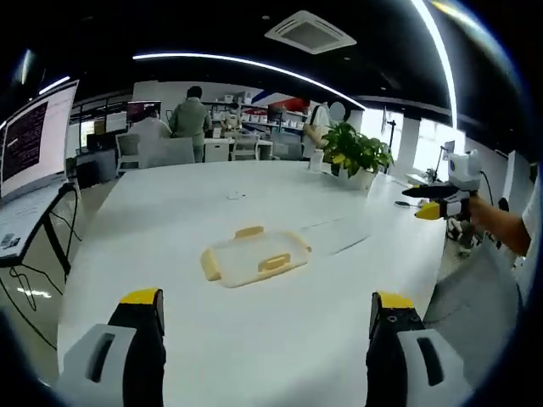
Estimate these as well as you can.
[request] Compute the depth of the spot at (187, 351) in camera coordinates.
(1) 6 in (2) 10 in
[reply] 1
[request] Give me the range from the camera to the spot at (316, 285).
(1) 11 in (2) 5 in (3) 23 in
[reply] 1
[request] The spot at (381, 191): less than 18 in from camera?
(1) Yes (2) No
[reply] 2
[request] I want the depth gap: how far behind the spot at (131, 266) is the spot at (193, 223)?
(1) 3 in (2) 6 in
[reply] 2
